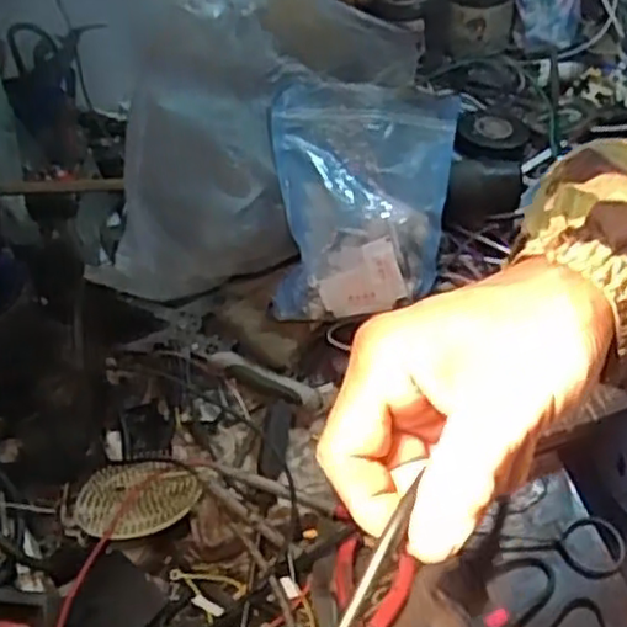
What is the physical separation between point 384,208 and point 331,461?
0.424m

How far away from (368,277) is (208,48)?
0.212 meters

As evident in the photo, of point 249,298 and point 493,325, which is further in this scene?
point 249,298

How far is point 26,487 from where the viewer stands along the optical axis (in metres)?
0.705

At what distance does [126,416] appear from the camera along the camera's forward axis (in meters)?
0.733

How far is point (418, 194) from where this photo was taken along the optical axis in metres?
0.708

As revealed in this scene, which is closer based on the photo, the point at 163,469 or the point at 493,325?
the point at 493,325

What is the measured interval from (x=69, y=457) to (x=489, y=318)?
50.0 cm

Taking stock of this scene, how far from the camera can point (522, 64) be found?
965 millimetres

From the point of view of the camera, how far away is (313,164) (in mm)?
696

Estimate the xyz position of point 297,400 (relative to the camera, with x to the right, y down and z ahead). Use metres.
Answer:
(-0.013, 0.071, 0.701)

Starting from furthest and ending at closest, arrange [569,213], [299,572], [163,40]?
[299,572] > [163,40] > [569,213]

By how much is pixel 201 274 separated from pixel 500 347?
431 mm

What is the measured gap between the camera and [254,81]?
672 mm

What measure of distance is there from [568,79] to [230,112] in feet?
1.469

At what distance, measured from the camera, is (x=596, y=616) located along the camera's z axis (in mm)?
599

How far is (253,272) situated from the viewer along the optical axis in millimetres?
724

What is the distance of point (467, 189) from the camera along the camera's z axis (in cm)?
77.5

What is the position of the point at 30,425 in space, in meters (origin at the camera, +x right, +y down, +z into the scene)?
(-0.239, 0.094, 0.736)

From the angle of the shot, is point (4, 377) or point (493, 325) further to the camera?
point (4, 377)

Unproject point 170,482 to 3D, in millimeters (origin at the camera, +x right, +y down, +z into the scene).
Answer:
(-104, 124, 636)

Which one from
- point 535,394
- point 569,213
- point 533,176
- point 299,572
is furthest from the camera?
point 533,176
